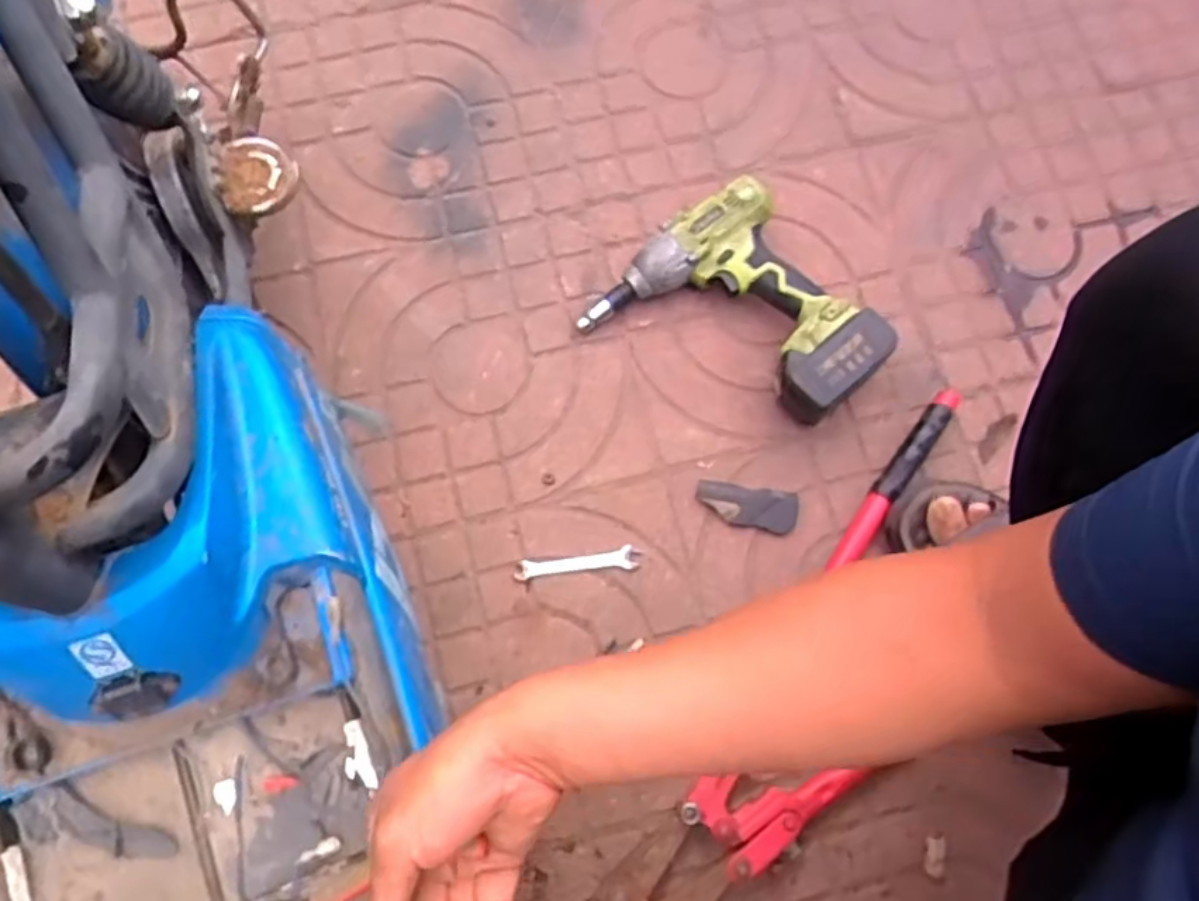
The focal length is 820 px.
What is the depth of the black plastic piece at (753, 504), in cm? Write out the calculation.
Edges: (695, 498), (798, 515)
Physical size across the view ≈ 9.9 cm
Size in pixels = √((798 - 695)² + (515 - 498)²) = 104 px
Depth = focal length · physical size / size in pixels = 820 · 9.9 / 104 = 78.1 cm
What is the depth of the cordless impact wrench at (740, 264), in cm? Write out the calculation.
Edges: (651, 236), (819, 421)
Physical size across the view ≈ 24.3 cm
Size in pixels = √((819 - 651)² + (421 - 236)²) = 250 px
Depth = focal length · physical size / size in pixels = 820 · 24.3 / 250 = 79.7 cm
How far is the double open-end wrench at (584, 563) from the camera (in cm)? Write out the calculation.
Edges: (514, 575), (640, 556)
Physical size across the view ≈ 11.9 cm
Size in pixels = √((640 - 514)² + (575 - 556)²) = 127 px
Depth = focal length · physical size / size in pixels = 820 · 11.9 / 127 = 76.8 cm
